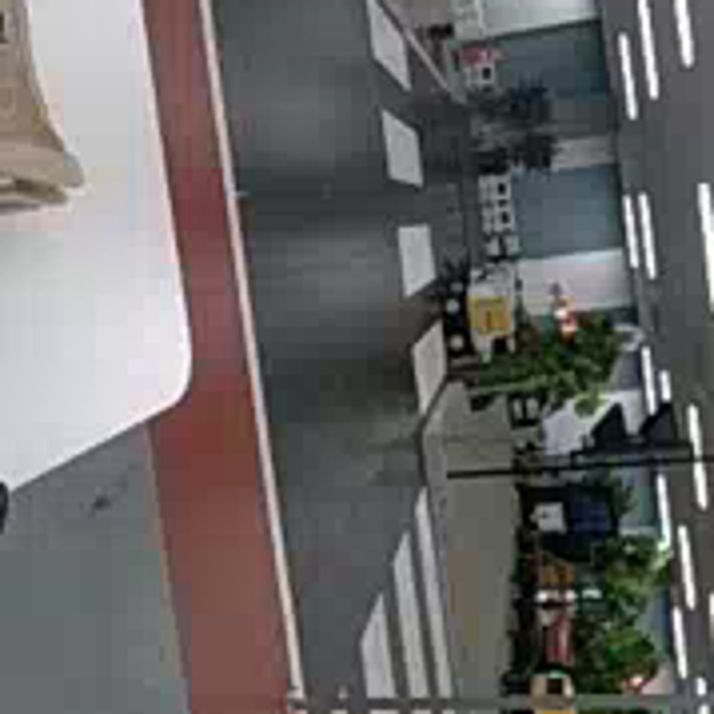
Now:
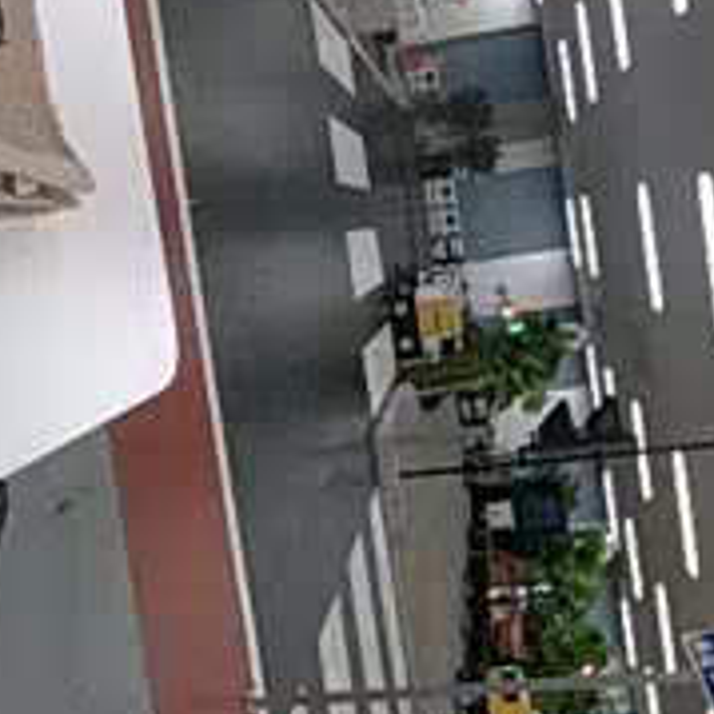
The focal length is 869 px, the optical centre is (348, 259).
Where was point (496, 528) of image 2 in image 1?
[546, 531]
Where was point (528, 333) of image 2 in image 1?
[582, 333]
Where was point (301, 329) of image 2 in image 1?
[349, 326]
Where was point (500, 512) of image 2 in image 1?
[550, 515]
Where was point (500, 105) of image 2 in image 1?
[558, 101]
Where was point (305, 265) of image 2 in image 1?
[354, 262]
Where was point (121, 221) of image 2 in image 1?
[120, 218]
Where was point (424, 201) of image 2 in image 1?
[478, 198]
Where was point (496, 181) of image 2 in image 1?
[553, 178]
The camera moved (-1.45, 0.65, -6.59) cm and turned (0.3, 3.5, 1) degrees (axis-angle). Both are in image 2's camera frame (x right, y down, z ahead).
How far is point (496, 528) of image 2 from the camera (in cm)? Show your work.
Same point in image 1: (546, 531)
Lens distortion: small
Without the rotation = (546, 531) rotated by (-0.3, -3.5, -1) degrees = (496, 530)
Parallax in y = 530 - 528 = 2 px, too small to triangulate
Estimated depth ≈ 1170.0 cm
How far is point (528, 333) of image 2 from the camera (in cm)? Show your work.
Same point in image 1: (582, 333)
Lens distortion: small
Without the rotation = (582, 333) rotated by (-0.3, -3.5, -1) degrees = (527, 333)
Parallax in x = 527 - 528 = -1 px, too small to triangulate
Estimated depth ≈ 963.8 cm
